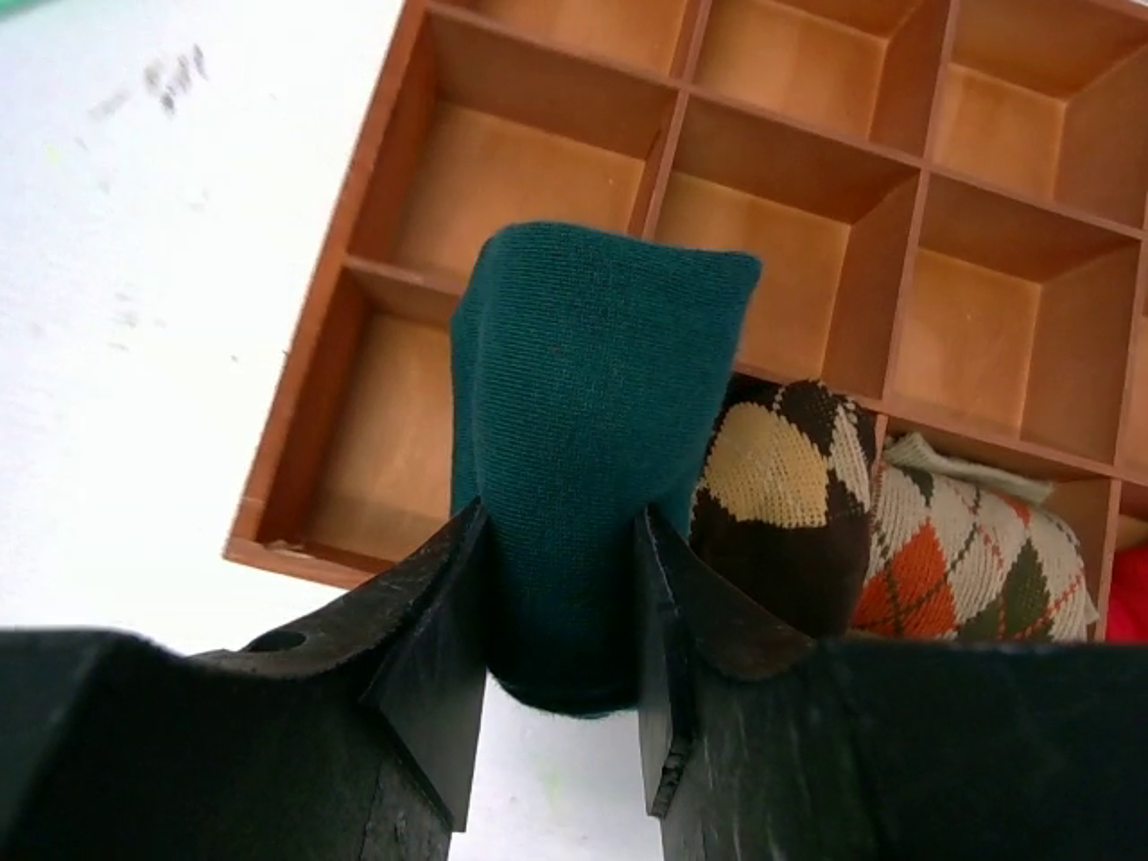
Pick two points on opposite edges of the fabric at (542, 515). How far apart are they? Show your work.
True span: about 8.4 cm
Edges: (496, 676), (623, 237)
Apparent span = sqrt((623 - 496)^2 + (676 - 237)^2) = 457 px
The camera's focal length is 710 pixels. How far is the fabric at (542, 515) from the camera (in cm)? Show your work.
Depth = focal length * true span / apparent span = 710 * 8.4 / 457 = 13.1 cm
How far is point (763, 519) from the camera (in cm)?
18.6
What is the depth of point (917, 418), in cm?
21.6
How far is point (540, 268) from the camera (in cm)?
12.6
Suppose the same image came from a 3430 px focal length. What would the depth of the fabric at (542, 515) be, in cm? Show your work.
Depth = focal length * true span / apparent span = 3430 * 8.4 / 457 = 63.0 cm
